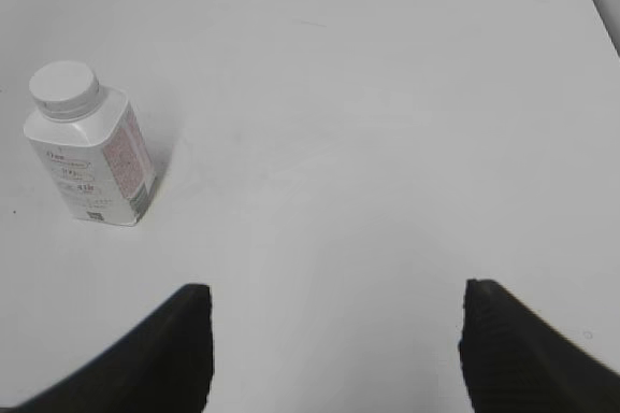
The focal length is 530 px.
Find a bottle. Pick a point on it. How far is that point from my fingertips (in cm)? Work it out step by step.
Where the fingertips would meet: pixel (341, 322), depth ≈ 12.1 cm
Bottle: pixel (100, 167), depth ≈ 36.2 cm
Forward = object depth - fingertip depth = 36.2 - 12.1 = 24.1 cm
Right of the fingertips ≈ -16.6 cm
Down from the fingertips ≈ -5.6 cm
Total distance = sqrt(forward^2 + right^2 + down^2) = sqrt(24.1^2 + (-16.6)^2 + (-5.6)^2) = 29.8 cm
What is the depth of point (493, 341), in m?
0.10
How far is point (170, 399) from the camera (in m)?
0.09
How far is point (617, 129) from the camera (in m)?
0.50
